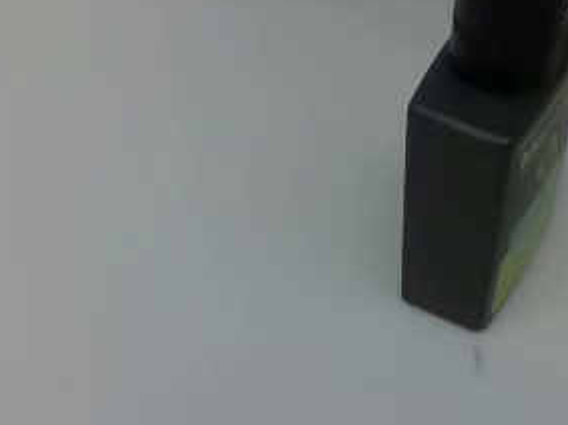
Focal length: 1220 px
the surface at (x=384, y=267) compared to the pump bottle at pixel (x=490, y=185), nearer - the pump bottle at pixel (x=490, y=185)
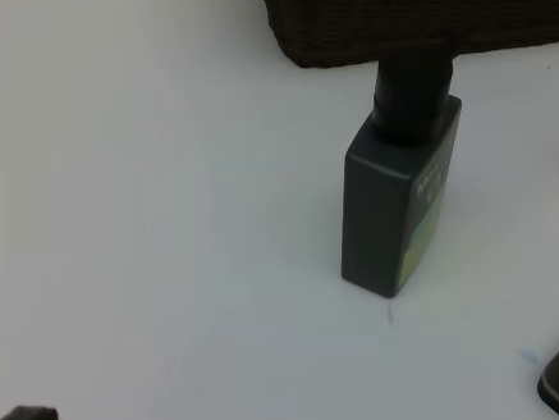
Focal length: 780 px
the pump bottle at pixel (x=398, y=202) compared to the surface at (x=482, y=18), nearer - the pump bottle at pixel (x=398, y=202)
